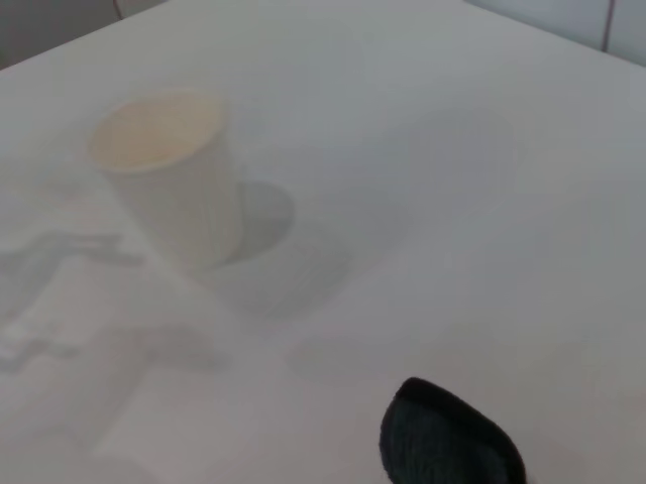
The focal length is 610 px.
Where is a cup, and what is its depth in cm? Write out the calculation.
Location: (159, 150)
Endpoints: (151, 95), (179, 265)
Apparent size = √((179 - 151)² + (265 - 95)²) = 172 px
Real size ≈ 9.6 cm
Distance = focal length × real size / apparent size = 610 × 9.6 / 172 = 34.0 cm
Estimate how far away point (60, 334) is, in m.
0.33
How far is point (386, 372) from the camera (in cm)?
28.6
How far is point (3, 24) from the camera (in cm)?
152.8
